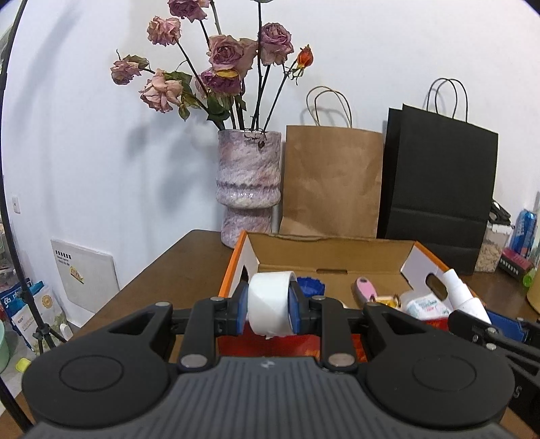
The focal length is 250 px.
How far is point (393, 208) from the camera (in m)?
0.44
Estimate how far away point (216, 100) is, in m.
0.43
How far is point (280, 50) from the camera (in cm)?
31.8
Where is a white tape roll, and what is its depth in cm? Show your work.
Location: (269, 288)
Opposite edges: (269, 337), (272, 272)
Size in pixels = sqrt((272 - 269)**2 + (337 - 272)**2) = 65 px
Physical size ~ 3.6 cm
Depth = focal length * physical size / size in pixels = 250 * 3.6 / 65 = 13.8 cm
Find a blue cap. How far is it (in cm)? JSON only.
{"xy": [312, 287], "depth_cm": 36.8}
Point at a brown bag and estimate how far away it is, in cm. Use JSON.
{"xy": [332, 166], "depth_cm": 48.8}
